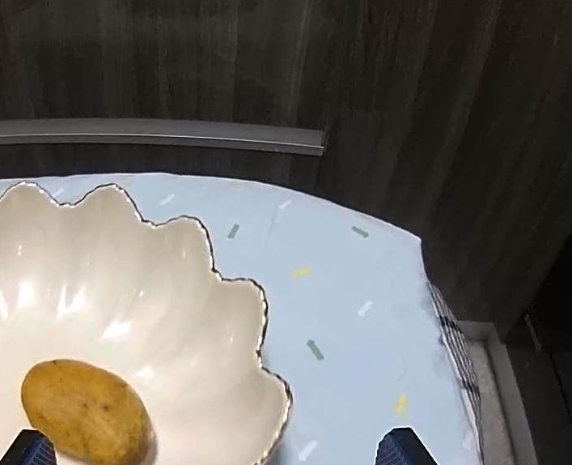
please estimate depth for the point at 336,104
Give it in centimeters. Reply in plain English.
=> Looks like 59.8 cm.
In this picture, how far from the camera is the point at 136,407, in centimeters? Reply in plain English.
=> It's roughly 22.8 cm from the lens.
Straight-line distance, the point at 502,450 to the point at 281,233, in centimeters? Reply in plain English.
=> About 67.3 cm apart.
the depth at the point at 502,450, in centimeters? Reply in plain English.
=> Looks like 77.5 cm.
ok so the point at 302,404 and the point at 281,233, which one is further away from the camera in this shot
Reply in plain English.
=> the point at 281,233
